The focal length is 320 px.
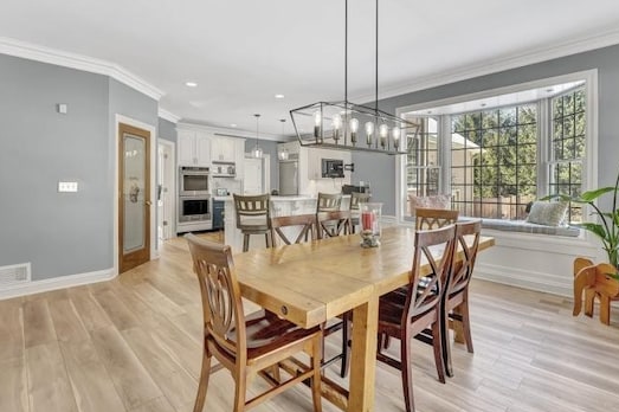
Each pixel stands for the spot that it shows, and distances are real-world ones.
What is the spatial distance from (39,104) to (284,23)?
9.26 ft

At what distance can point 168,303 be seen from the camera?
3210mm

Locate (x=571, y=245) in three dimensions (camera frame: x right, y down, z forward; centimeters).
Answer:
(266, 40, 314)

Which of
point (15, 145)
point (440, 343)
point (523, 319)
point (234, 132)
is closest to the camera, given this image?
point (440, 343)

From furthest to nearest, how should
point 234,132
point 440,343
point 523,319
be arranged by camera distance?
1. point 234,132
2. point 523,319
3. point 440,343

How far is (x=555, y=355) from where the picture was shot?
216cm

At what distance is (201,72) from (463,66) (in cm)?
322

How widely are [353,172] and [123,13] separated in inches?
143

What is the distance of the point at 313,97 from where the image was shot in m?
5.14

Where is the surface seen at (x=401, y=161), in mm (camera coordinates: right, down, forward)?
(1343, -646, 4512)

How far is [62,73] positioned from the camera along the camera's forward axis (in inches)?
141

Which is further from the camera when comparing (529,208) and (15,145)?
(529,208)

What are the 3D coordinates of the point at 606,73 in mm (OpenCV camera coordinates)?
(2832, -1257, 2862)

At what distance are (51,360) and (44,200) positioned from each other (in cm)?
205

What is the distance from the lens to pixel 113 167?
3994mm

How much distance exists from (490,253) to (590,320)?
115 cm

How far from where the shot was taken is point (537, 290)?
132 inches

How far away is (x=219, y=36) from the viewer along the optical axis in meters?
3.00

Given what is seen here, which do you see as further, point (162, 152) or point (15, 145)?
point (162, 152)

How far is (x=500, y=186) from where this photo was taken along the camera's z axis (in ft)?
14.2

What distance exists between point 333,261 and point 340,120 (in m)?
1.11

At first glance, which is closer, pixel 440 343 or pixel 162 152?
pixel 440 343

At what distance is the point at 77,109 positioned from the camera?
3686mm
